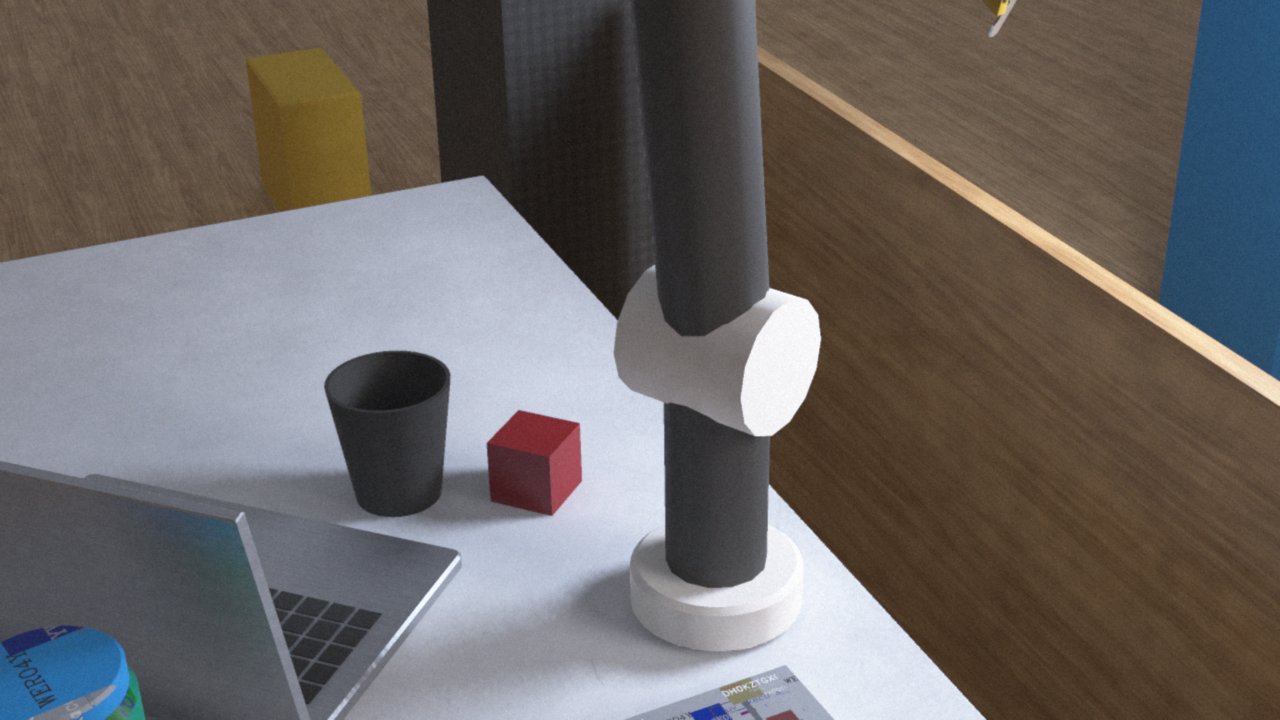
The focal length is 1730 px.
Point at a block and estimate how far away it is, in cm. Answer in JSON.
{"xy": [534, 462], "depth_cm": 120.0}
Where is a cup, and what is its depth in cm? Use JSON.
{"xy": [395, 439], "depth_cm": 117.6}
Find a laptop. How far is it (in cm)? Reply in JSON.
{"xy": [213, 593], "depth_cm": 92.6}
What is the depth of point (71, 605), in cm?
98.5
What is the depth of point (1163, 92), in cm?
363.7
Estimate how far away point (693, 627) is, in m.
1.07
